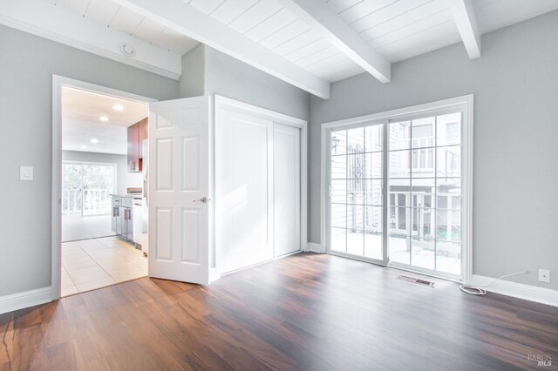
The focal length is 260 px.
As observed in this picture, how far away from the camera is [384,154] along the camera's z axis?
141 inches

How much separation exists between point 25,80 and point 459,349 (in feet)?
13.5

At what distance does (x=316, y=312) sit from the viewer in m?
2.29

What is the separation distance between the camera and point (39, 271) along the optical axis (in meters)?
2.44

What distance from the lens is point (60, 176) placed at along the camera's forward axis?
8.38 ft

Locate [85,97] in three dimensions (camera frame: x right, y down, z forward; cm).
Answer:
(-294, -134, 395)

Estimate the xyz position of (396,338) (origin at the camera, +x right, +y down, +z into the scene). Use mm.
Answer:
(852, 1112, 1894)

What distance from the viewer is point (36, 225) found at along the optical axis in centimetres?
243

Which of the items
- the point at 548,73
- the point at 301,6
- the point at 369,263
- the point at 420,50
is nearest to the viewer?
the point at 301,6

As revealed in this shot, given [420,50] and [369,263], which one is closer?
[420,50]

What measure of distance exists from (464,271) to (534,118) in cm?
168

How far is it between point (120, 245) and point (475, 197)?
220 inches

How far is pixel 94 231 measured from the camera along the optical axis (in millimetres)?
6316

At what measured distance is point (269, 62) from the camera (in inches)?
122

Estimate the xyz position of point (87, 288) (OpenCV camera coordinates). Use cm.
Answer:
(-207, 112, 282)

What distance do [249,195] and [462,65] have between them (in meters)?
2.93

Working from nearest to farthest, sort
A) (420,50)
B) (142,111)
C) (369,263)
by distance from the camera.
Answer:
1. (420,50)
2. (369,263)
3. (142,111)

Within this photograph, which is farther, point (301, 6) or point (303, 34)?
point (303, 34)

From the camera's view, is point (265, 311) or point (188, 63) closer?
point (265, 311)

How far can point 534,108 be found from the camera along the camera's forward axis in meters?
2.50

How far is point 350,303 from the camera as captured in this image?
246 cm

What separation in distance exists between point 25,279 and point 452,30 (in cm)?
480

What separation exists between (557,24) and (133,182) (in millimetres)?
11183
